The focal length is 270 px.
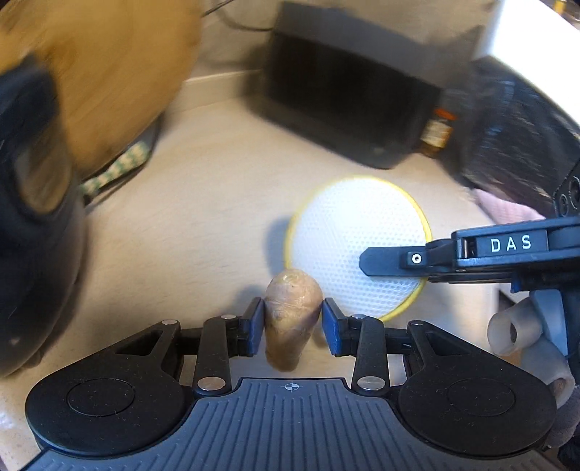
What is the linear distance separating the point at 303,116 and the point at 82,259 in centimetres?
37.7

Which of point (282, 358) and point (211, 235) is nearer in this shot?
point (282, 358)

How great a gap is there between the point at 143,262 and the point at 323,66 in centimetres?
35.7

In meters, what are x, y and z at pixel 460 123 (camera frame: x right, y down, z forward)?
(0.380, -0.254, 0.480)

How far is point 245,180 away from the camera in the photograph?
12.88 inches

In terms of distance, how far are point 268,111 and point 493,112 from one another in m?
0.44

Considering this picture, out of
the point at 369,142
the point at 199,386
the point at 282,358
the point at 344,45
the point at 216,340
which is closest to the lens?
the point at 199,386

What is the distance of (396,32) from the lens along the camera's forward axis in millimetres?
265

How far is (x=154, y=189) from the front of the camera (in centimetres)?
28.1

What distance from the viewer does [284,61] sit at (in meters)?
0.38

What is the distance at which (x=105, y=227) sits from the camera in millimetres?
227

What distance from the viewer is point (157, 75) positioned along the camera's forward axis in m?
0.25

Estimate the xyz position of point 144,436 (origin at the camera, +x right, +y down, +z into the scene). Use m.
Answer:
(-0.030, 0.041, 0.038)

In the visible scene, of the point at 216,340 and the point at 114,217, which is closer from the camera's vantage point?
the point at 216,340

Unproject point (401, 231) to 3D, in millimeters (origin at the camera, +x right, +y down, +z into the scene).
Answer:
(78, -4, 179)

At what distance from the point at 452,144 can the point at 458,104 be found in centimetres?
11.2

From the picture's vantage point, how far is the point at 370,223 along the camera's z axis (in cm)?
19.0

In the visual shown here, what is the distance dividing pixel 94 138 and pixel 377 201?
0.30 metres

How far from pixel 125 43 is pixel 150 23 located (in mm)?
39

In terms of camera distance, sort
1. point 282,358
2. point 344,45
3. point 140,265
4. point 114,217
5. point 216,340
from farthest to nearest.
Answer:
point 344,45, point 114,217, point 140,265, point 282,358, point 216,340

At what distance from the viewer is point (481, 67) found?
1.234ft

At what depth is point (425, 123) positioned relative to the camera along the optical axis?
0.39m

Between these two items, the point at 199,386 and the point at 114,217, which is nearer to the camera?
the point at 199,386
